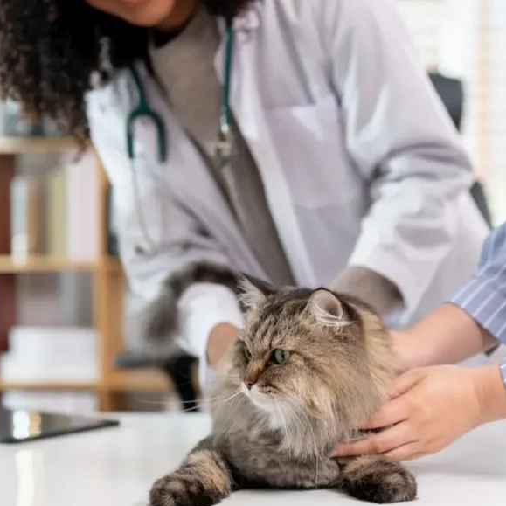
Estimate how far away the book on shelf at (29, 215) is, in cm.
394.1
